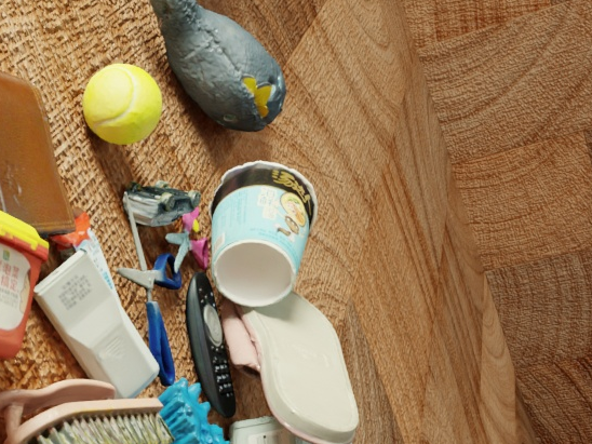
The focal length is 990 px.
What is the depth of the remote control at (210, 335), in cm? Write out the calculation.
Edges: (194, 274), (224, 417)
Physical size across the line of sight ~ 13.5 cm
Apparent size = sqrt((224 - 194)**2 + (417 - 274)**2) = 146 px
Distance = focal length * physical size / apparent size = 990 * 13.5 / 146 = 91.5 cm
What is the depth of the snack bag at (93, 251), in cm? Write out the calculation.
Edges: (83, 210), (117, 295)
Physical size across the line of sight ~ 6.8 cm
Apparent size = sqrt((117 - 83)**2 + (295 - 210)**2) = 92 px
Distance = focal length * physical size / apparent size = 990 * 6.8 / 92 = 73.2 cm
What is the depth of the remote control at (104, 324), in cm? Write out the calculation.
Edges: (56, 268), (142, 391)
Physical size across the line of sight ~ 10.9 cm
Apparent size = sqrt((142 - 56)**2 + (391 - 268)**2) = 150 px
Distance = focal length * physical size / apparent size = 990 * 10.9 / 150 = 71.9 cm
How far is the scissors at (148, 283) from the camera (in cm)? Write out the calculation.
Edges: (128, 195), (167, 385)
Physical size across the line of sight ~ 16.2 cm
Apparent size = sqrt((167 - 128)**2 + (385 - 195)**2) = 194 px
Distance = focal length * physical size / apparent size = 990 * 16.2 / 194 = 82.7 cm
